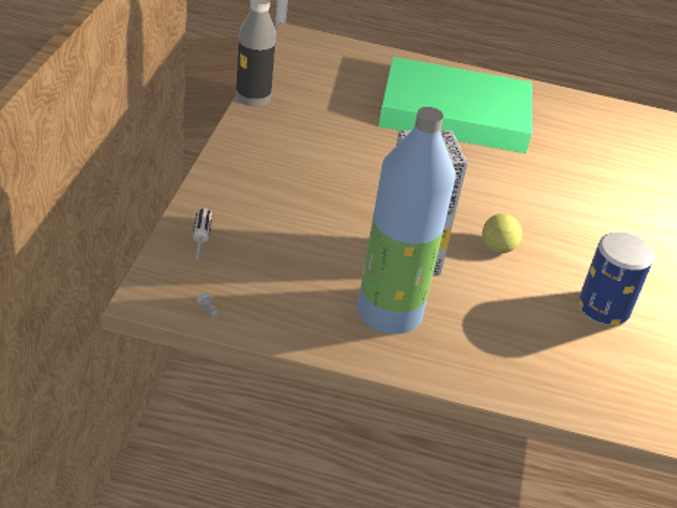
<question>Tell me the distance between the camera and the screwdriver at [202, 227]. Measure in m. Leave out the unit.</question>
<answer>1.41</answer>
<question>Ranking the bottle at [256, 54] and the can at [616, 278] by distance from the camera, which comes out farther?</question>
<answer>bottle</answer>
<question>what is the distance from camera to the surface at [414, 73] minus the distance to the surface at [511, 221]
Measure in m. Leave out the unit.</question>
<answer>0.30</answer>
